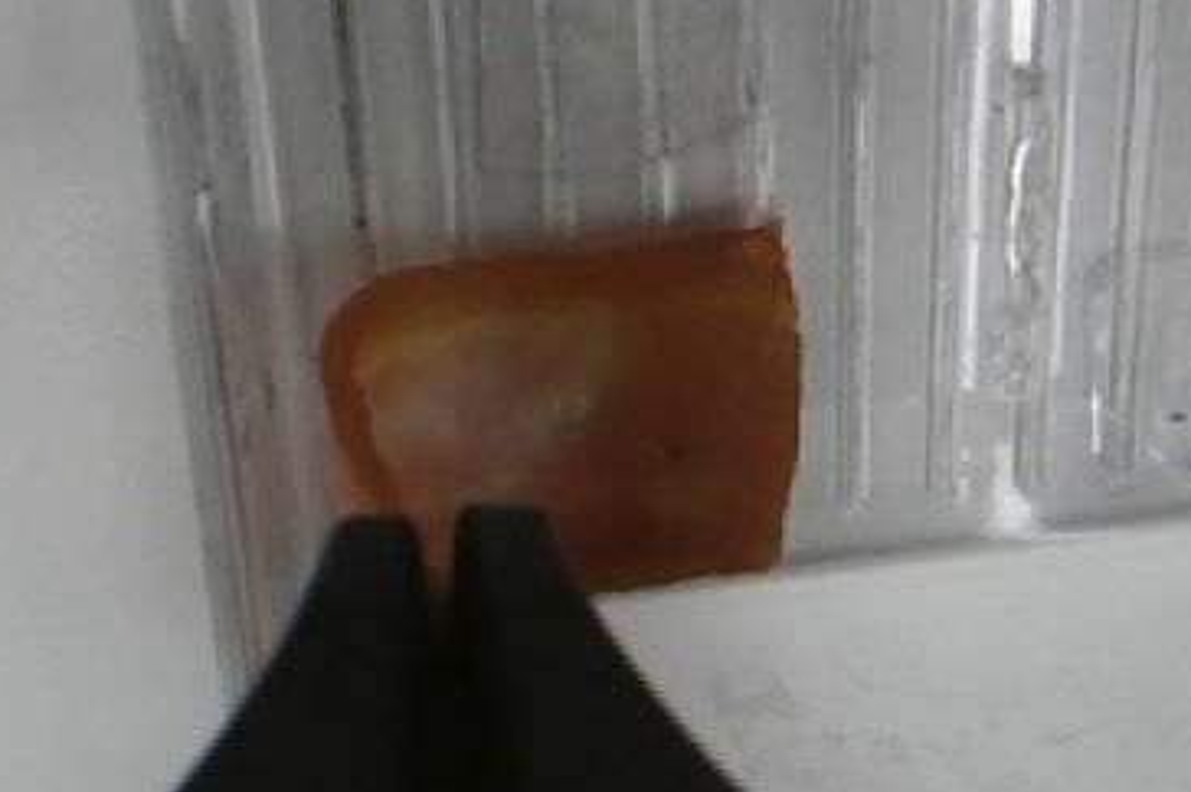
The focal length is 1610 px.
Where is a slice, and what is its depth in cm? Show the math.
Position in the image: (613, 391)
Endpoints: (341, 446), (800, 395)
Size in the image = sqrt((800 - 341)^2 + (446 - 395)^2) = 462 px
Physical size: about 5.2 cm
Depth = focal length * physical size / size in the image = 1610 * 5.2 / 462 = 18.1 cm
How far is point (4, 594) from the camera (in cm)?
18.6
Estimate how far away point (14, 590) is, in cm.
18.6
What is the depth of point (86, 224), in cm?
17.3
